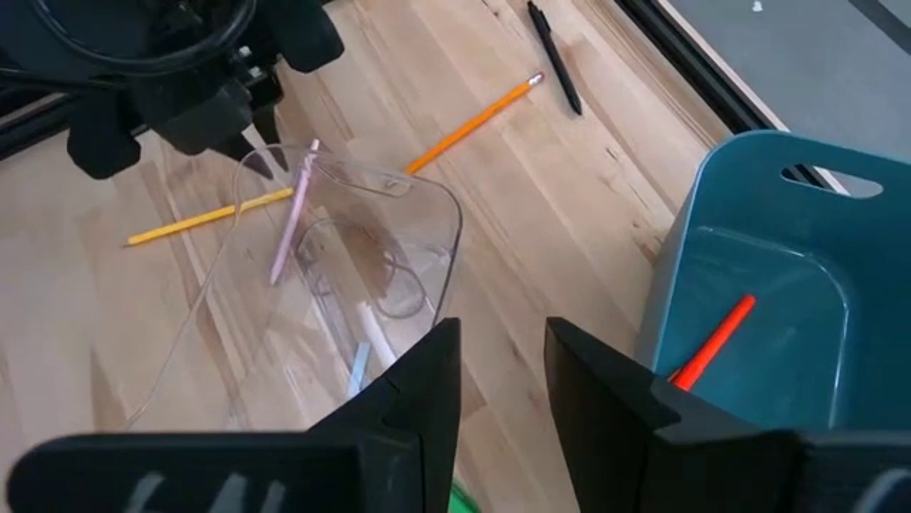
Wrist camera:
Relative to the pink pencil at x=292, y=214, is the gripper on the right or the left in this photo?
Right
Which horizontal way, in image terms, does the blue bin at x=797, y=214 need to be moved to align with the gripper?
Left
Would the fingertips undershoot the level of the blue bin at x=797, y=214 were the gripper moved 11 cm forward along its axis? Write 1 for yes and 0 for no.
1
